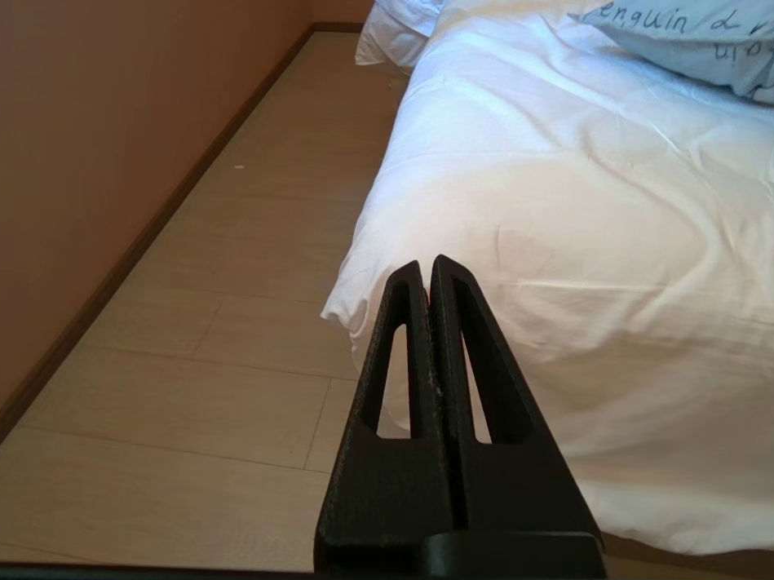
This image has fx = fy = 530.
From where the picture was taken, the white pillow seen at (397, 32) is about 125.5 cm away.
